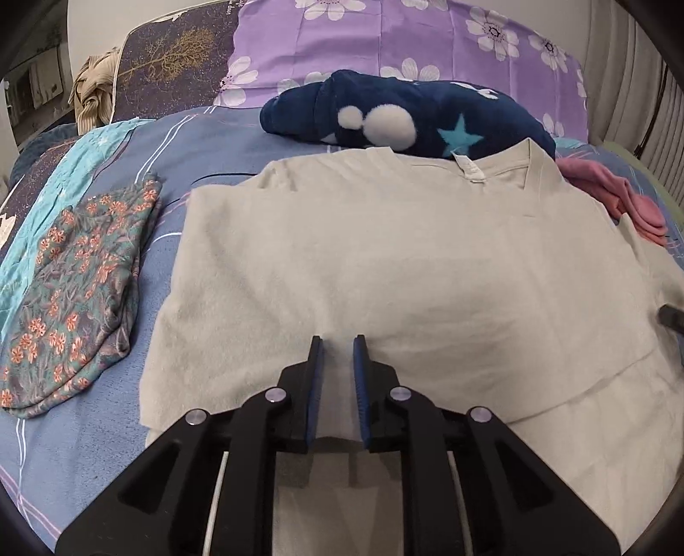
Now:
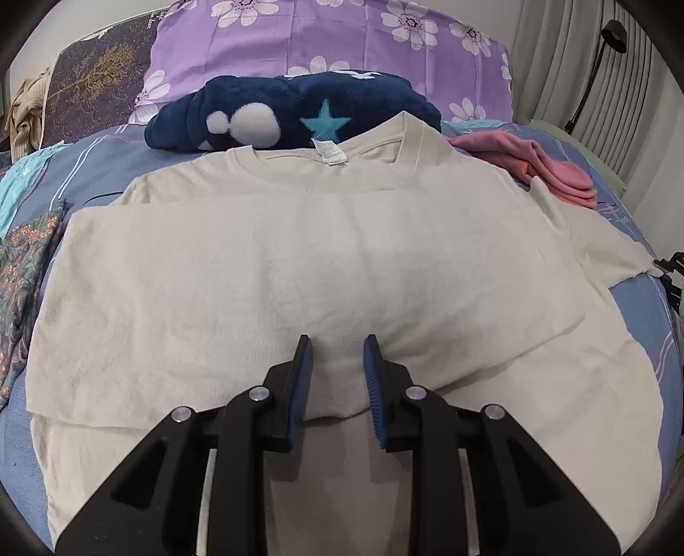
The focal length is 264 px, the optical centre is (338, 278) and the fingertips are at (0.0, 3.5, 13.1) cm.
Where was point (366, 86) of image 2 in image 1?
[495, 107]
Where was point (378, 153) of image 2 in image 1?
[510, 176]
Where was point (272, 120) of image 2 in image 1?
[411, 125]
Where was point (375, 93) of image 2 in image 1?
[503, 116]
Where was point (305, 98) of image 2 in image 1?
[443, 109]
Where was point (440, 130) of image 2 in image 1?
[554, 159]
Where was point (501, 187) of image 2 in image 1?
[601, 223]
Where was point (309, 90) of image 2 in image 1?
[445, 101]
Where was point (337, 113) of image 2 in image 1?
[471, 130]
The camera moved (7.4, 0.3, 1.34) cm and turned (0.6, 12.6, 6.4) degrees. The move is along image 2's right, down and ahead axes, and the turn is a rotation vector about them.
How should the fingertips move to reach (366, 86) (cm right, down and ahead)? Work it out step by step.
In image 1: (495, 107)
Lens distortion: too large to triangulate
Depth ≈ 23.2 cm
Right of the camera ≈ 3.0 cm
Down from the camera ≈ -21.1 cm
From the fingertips = (right, down, depth) - fingertips = (3.0, -21.1, 23.2) - (0.0, 3.5, 13.1) = (3.0, -24.6, 10.1) cm
Between the fingers? no
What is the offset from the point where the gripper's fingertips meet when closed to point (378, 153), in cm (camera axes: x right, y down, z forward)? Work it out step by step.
In image 1: (510, 176)
Lens distortion: too large to triangulate
Depth ≈ 23.1 cm
Right of the camera ≈ 3.8 cm
Down from the camera ≈ -12.0 cm
From the fingertips = (right, down, depth) - fingertips = (3.8, -12.0, 23.1) - (0.0, 3.5, 13.1) = (3.8, -15.5, 10.0) cm
Between the fingers? no
